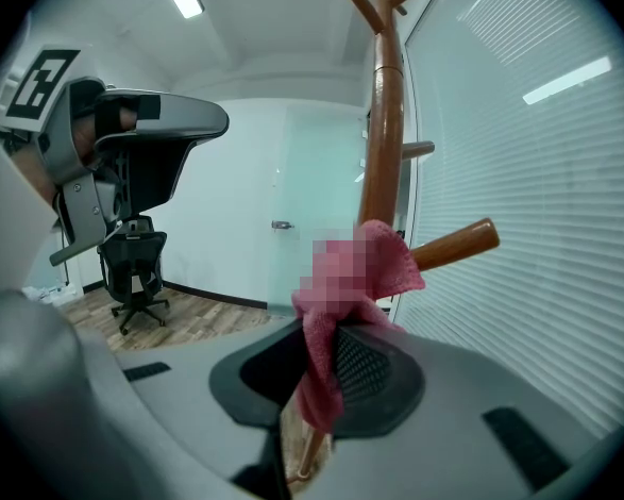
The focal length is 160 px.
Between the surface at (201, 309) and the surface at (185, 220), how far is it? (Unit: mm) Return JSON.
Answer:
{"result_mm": 938}
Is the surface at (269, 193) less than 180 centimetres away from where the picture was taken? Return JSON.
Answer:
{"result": true}
